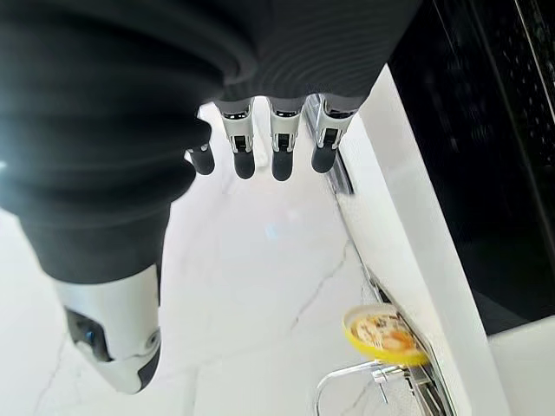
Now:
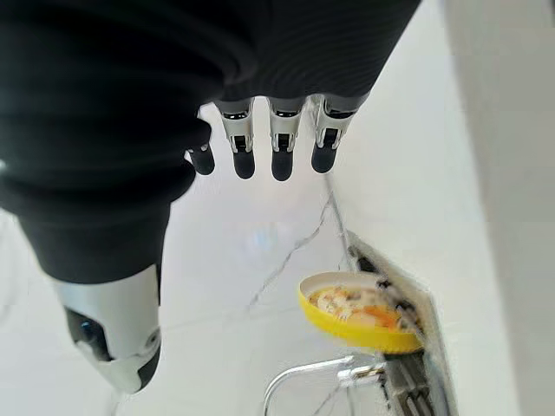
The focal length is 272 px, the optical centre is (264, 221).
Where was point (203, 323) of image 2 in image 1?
[253, 341]
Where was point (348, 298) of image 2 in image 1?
[377, 325]
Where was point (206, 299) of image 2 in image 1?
[254, 321]
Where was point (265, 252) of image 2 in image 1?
[299, 279]
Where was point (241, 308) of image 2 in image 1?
[284, 326]
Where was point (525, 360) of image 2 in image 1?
[475, 378]
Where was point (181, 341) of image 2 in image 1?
[237, 357]
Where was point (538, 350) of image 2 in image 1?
[481, 374]
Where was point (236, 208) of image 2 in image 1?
[270, 246]
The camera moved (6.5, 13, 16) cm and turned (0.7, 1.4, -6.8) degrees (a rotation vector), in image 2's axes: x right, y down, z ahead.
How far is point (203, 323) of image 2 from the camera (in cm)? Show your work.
In image 1: (253, 341)
Lens distortion: small
Without the rotation = (253, 341) rotated by (-0.7, -1.4, 6.8) degrees = (232, 343)
Disparity in x = 232 − 203 = 29 px
Pixels from centre = 232 − 264 = -32 px
Depth = (focal length × move right − pixels from centre × move ahead) ÷ disparity = (272 × 6.5 − (-32) × 16) ÷ 29 = (1768 − (-512)) ÷ 29 = 2280 ÷ 29 = 78.6 cm
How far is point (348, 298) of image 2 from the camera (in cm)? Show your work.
In image 1: (377, 325)
Lens distortion: small
Without the rotation = (377, 325) rotated by (-0.7, -1.4, 6.8) degrees = (357, 340)
Disparity in y = 340 − 298 = 42 px
Pixels from centre = 340 − 221 = 119 px
Depth = (focal length × move down − pixels from centre × move ahead) ÷ disparity = (272 × 13 − 119 × 16) ÷ 42 = (3536 − 1904) ÷ 42 = 1632 ÷ 42 = 38.9 cm
